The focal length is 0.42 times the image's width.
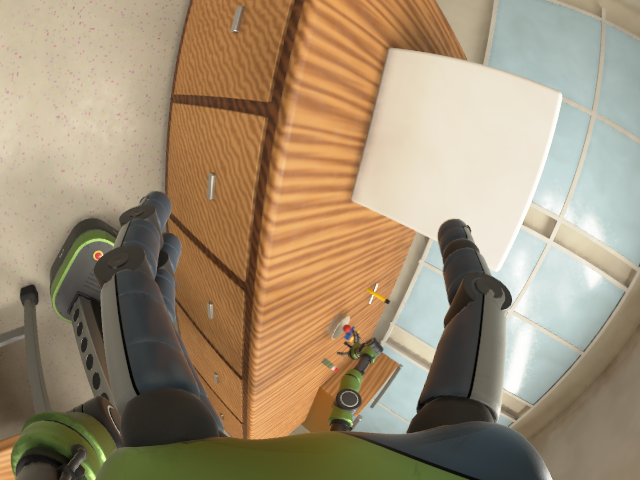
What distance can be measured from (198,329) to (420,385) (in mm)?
2545

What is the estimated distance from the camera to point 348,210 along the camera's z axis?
971 millimetres

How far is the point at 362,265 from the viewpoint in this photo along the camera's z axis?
1334 millimetres

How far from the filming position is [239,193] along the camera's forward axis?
2.654 ft

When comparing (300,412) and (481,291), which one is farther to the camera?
(300,412)

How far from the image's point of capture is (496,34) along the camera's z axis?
1.43 m

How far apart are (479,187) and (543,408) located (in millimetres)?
3002

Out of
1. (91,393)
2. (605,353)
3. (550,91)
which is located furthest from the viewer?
(605,353)

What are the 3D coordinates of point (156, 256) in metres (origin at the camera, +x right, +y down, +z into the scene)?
(-0.056, 0.006, 0.081)

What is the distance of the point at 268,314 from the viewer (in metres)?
0.87

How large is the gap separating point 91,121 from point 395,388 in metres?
3.71

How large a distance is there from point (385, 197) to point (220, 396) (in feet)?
5.30

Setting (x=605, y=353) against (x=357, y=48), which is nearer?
(x=357, y=48)

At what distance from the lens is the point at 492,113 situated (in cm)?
57.0

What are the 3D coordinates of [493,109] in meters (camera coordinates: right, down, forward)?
(0.463, -0.348, 0.564)

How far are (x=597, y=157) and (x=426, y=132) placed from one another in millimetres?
1868

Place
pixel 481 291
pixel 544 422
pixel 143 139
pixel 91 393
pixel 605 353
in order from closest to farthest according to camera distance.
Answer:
pixel 481 291
pixel 143 139
pixel 91 393
pixel 605 353
pixel 544 422

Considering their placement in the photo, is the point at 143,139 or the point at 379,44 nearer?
the point at 379,44

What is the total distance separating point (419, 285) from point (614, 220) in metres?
1.92

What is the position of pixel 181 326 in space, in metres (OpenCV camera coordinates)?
(-0.937, 0.585, 1.612)

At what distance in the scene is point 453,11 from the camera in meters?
1.63

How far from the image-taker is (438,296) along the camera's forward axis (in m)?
2.37

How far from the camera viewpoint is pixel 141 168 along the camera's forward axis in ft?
3.69
